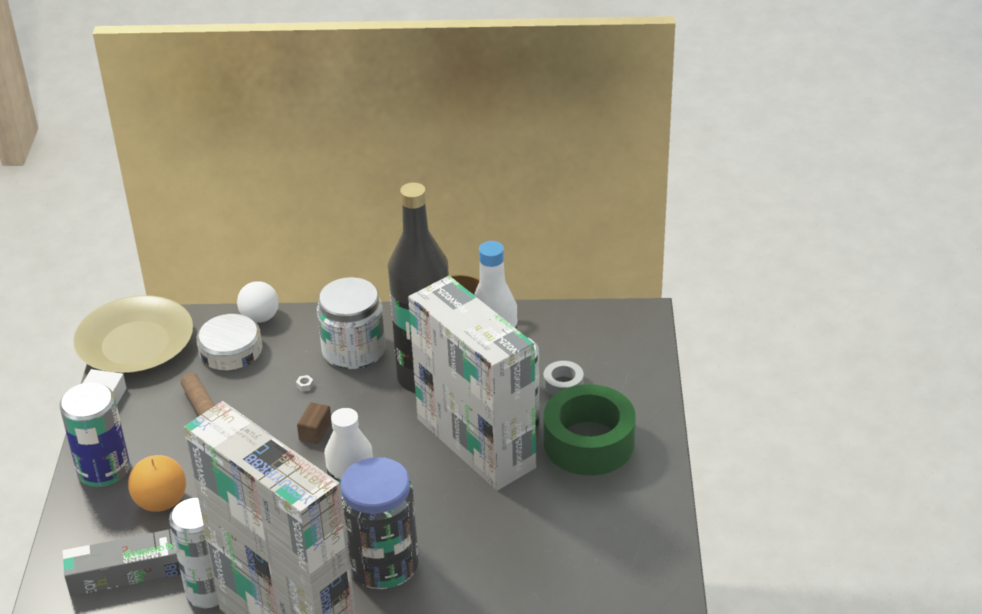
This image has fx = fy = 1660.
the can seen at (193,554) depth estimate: 1.8 m.
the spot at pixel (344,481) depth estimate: 1.9 m.
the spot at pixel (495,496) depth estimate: 2.0 m.
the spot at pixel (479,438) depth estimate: 2.0 m.
